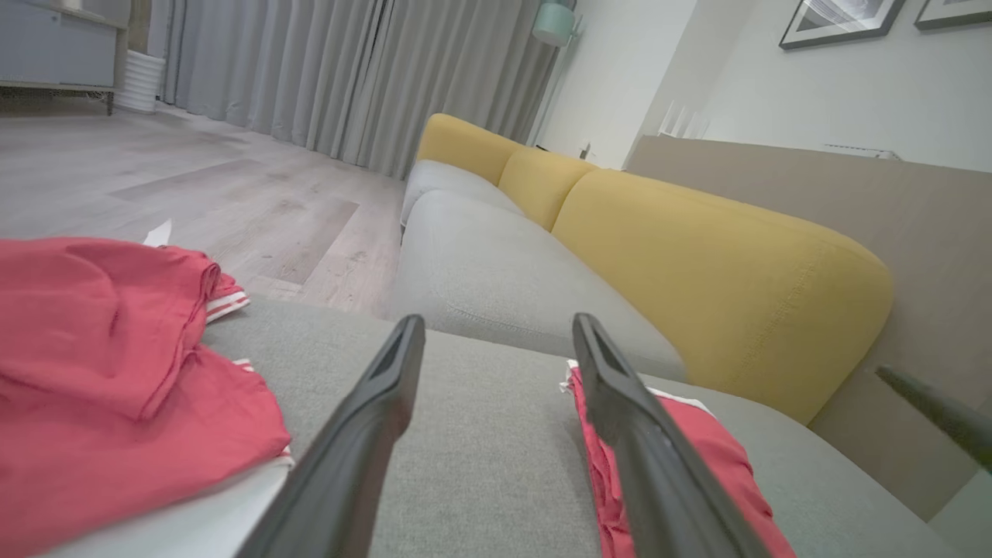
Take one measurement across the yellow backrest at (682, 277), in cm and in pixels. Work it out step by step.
Real size ≈ 110.9 cm
Edges: (552, 229), (869, 346)
Size in the image = √((869 − 552)² + (346 − 229)²) = 338 px
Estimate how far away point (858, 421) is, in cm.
75.2
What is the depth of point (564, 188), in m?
1.69
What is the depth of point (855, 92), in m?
1.16
